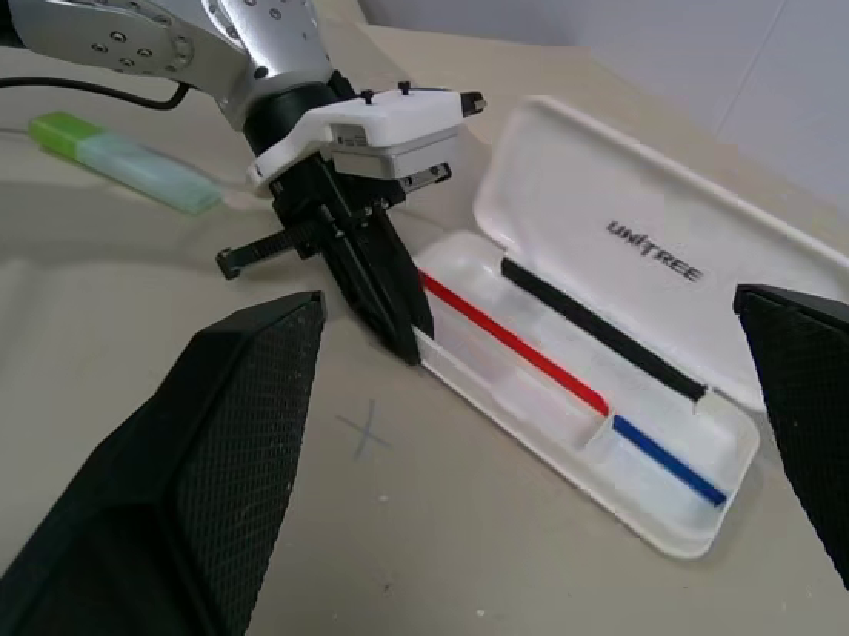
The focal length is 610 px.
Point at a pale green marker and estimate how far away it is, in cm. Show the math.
Location: (120, 159)
Opposite edges: (32, 121), (217, 202)
Size in the image = √((217 - 32)² + (202 - 121)²) = 202 px
Physical size ≈ 10.8 cm
Distance = focal length × physical size / size in the image = 610 × 10.8 / 202 = 32.6 cm
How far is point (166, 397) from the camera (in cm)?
6.5
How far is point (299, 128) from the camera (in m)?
0.259
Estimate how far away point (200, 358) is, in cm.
7.0
